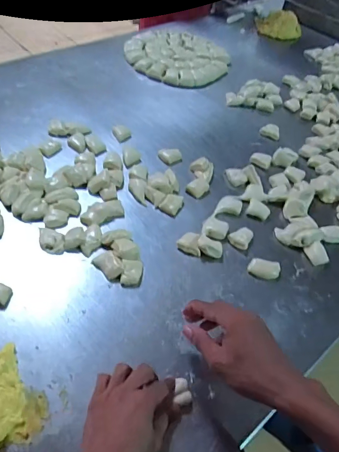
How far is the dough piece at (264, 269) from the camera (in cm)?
61.0
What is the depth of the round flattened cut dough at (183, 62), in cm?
111.6
